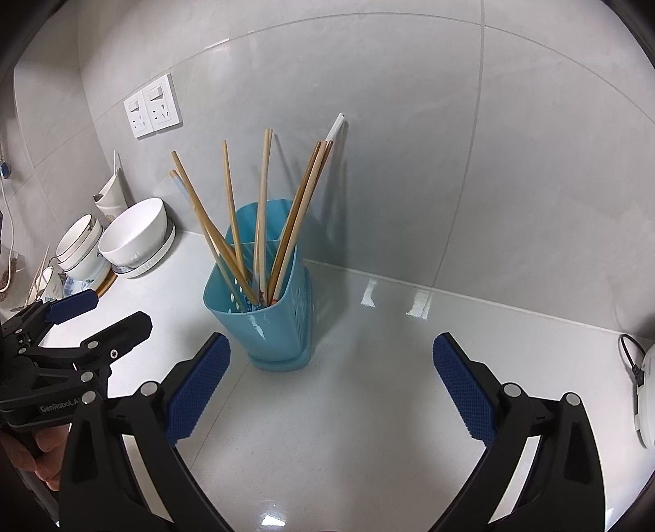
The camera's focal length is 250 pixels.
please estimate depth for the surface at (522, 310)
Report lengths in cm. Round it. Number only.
30
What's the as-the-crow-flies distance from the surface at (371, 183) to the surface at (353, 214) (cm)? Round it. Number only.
5
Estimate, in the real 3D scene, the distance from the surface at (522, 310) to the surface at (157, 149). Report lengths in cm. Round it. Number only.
66
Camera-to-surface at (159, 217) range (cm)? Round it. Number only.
40
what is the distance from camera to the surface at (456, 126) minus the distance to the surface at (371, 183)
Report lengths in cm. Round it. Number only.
-8
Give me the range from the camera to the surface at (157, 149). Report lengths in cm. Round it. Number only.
34
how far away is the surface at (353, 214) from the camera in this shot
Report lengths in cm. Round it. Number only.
30
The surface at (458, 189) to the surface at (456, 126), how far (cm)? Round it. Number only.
7
